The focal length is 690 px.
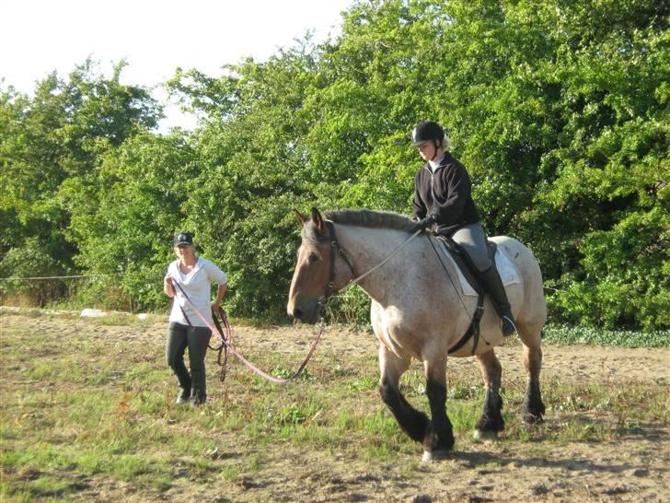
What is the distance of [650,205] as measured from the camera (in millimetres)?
13250

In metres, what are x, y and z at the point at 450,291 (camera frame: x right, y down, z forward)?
(1.04, 0.36, 6.26)

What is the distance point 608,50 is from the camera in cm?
1362

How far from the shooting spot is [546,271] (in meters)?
14.7

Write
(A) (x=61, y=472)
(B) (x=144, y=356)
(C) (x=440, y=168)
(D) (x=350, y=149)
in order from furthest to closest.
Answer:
(D) (x=350, y=149)
(B) (x=144, y=356)
(C) (x=440, y=168)
(A) (x=61, y=472)

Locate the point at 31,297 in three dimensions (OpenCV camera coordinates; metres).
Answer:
(-10.58, 1.59, 24.25)

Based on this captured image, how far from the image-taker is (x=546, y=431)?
6902 mm

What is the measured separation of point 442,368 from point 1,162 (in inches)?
1078

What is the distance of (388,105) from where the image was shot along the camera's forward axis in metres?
16.6

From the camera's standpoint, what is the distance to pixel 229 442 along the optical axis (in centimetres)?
662

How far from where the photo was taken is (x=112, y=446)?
6.28 meters

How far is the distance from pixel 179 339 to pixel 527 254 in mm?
4099

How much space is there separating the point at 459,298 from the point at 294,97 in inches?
568

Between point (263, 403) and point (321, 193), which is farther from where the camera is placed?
point (321, 193)

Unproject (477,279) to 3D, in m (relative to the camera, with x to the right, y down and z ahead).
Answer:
(1.34, 0.27, 6.57)

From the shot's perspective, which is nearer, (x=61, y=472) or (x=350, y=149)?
(x=61, y=472)

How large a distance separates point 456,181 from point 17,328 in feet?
41.2

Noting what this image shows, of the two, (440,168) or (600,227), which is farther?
(600,227)

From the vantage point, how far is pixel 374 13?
776 inches

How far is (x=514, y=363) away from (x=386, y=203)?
506 cm

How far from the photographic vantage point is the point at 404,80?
16.4 metres

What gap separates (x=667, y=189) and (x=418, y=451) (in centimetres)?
865

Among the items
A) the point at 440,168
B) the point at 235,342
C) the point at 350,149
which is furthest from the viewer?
the point at 350,149
